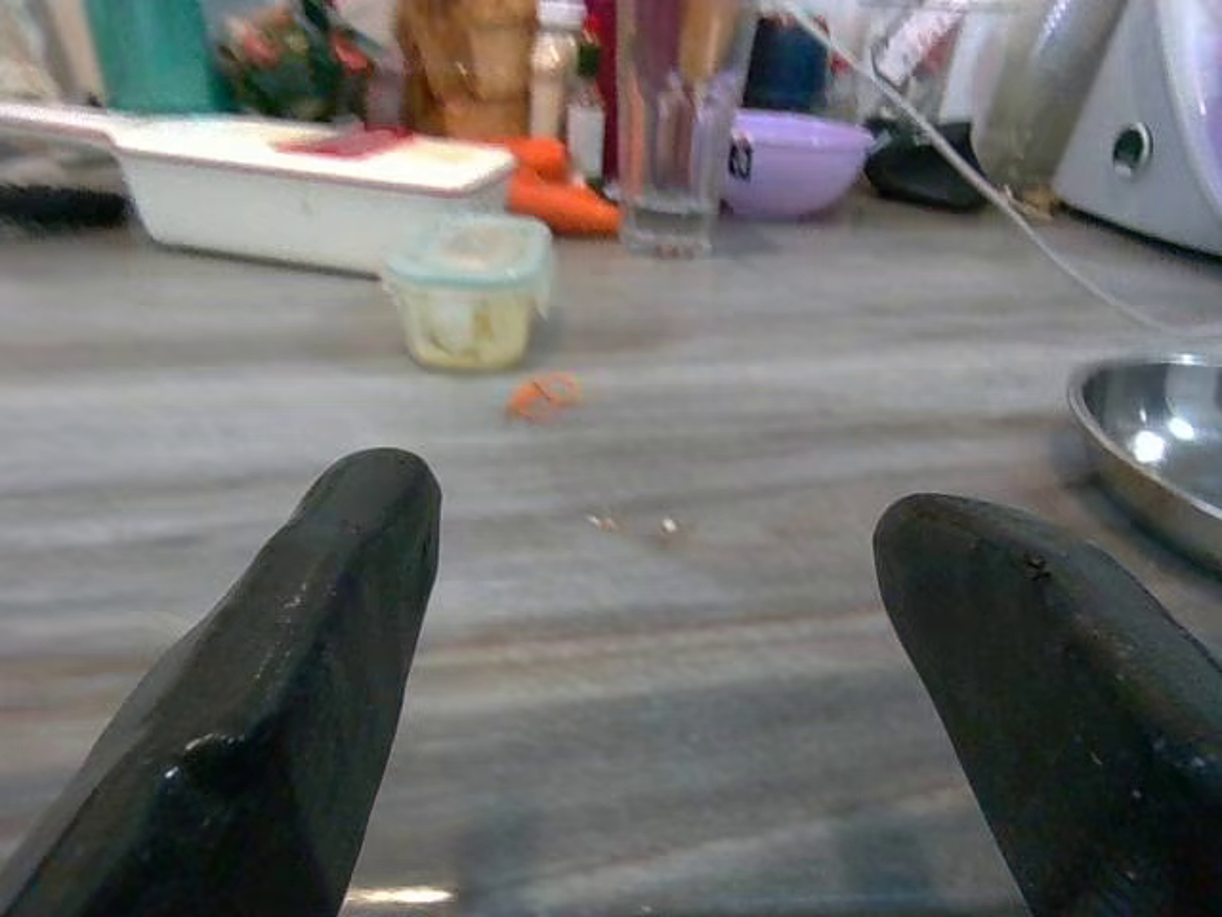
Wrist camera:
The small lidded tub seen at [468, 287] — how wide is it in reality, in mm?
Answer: roughly 68 mm
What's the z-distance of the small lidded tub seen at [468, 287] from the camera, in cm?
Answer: roughly 30.6 cm
